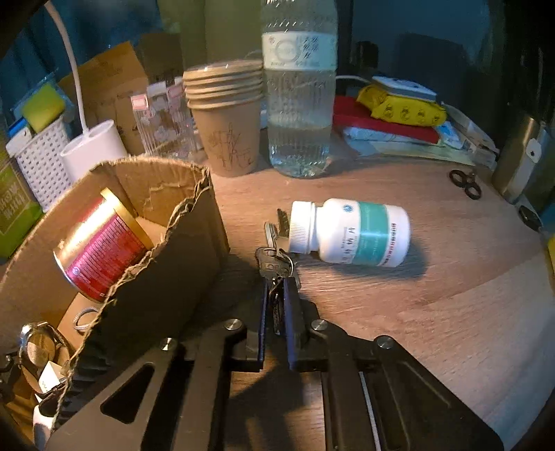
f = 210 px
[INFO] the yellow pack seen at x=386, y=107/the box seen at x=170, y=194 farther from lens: yellow pack
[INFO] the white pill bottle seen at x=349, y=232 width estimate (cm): 4
